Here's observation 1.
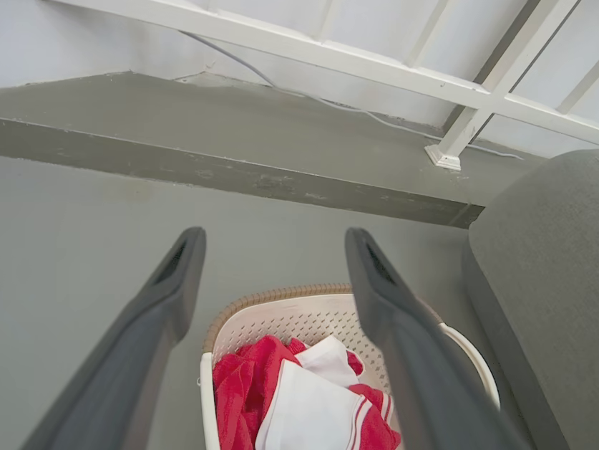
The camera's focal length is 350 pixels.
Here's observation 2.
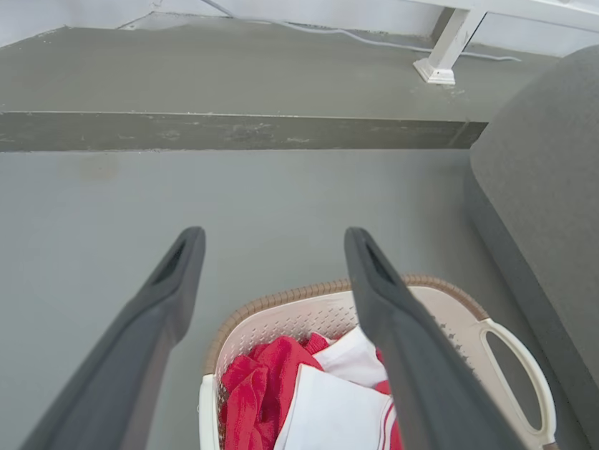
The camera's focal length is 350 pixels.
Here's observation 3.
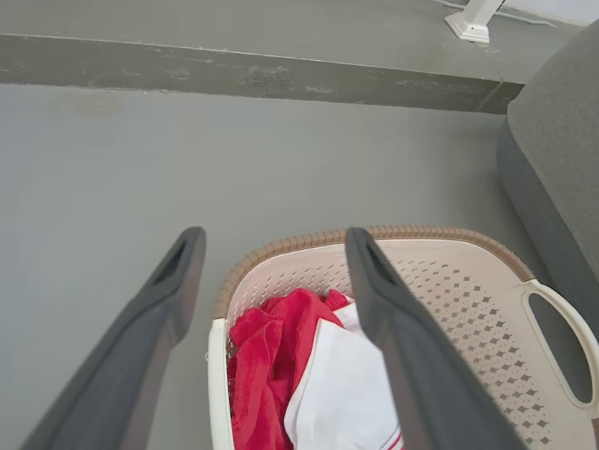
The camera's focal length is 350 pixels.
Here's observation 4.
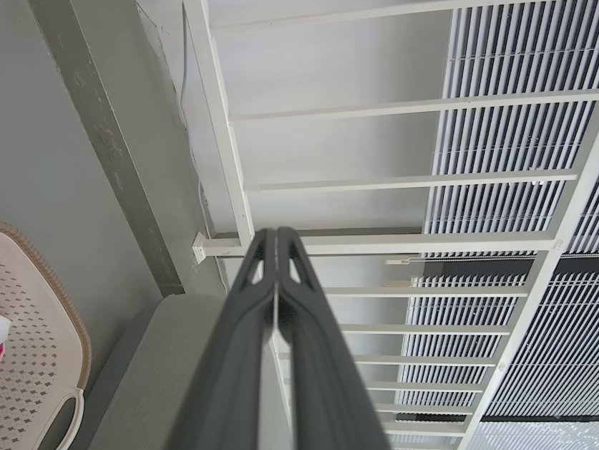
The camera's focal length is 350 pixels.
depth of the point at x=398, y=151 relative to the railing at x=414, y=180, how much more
About 0.222m.
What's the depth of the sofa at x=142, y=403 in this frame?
About 0.552m.
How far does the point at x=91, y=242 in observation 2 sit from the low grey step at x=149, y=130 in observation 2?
About 0.195m.
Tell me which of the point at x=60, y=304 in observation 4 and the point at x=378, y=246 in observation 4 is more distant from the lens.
The point at x=378, y=246 in observation 4.
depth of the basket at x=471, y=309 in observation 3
About 0.365m.
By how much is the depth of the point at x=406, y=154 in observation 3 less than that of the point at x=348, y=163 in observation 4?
0.537m.
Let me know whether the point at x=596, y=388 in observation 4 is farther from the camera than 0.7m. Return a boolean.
True
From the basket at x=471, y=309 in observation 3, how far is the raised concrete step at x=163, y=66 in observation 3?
About 0.490m.
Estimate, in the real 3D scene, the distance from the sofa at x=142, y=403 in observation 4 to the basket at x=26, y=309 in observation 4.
About 0.241m.
